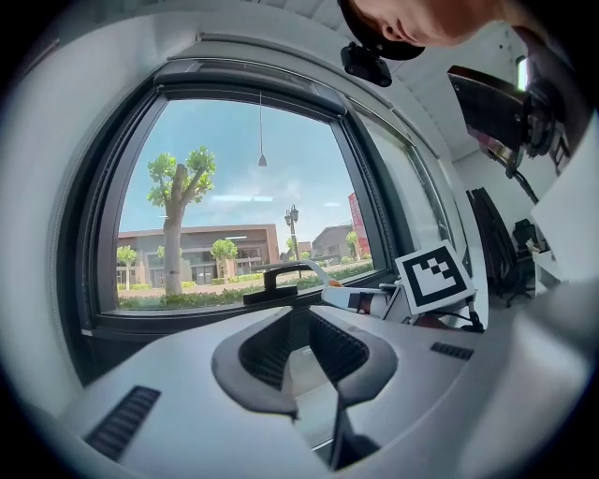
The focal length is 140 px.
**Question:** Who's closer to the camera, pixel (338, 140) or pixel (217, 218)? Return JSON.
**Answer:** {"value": "pixel (217, 218)"}

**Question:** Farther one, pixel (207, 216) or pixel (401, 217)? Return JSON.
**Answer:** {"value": "pixel (401, 217)"}

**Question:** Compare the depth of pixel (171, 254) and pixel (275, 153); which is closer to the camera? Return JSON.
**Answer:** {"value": "pixel (171, 254)"}

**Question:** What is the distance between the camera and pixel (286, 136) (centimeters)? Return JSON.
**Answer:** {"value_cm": 47.6}

